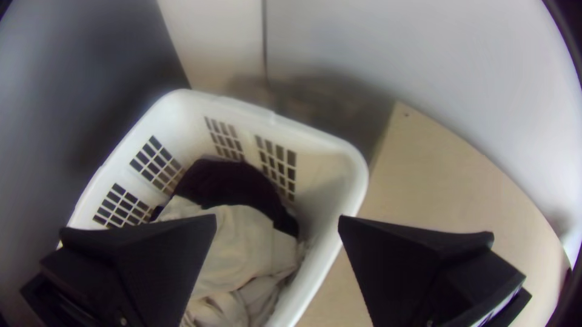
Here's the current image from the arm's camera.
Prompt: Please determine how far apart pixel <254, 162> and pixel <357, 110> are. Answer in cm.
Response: About 31.4 cm.

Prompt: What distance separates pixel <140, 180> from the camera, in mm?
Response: Roughly 382 mm from the viewpoint.

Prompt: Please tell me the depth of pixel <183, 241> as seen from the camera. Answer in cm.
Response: 7.5 cm.

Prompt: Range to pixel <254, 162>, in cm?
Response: 40.0 cm.

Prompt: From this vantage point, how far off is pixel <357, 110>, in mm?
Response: Around 512 mm.

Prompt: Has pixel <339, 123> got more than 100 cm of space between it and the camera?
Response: nope

